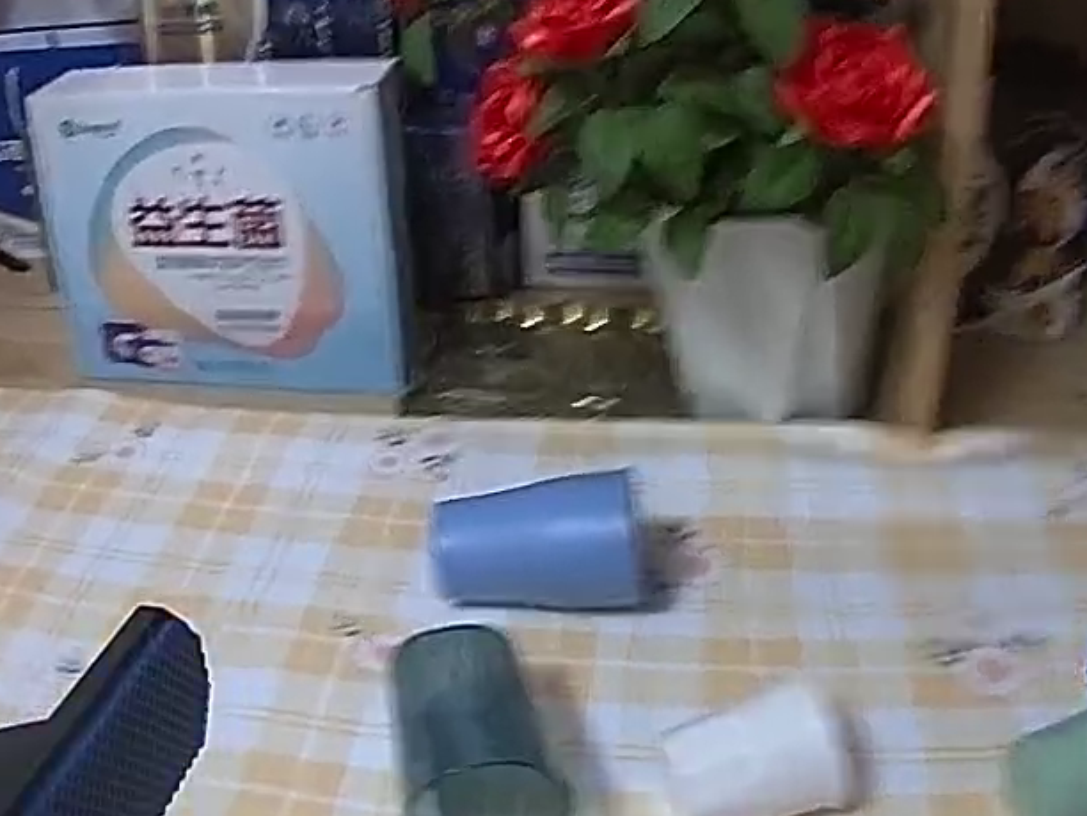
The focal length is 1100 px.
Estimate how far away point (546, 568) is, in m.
0.539
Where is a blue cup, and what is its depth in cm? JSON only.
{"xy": [563, 544], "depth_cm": 53.7}
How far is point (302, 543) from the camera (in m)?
0.605
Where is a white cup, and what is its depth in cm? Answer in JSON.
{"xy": [761, 761], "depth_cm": 41.8}
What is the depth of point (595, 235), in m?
0.649
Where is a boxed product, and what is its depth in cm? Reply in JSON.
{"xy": [219, 208], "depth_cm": 74.1}
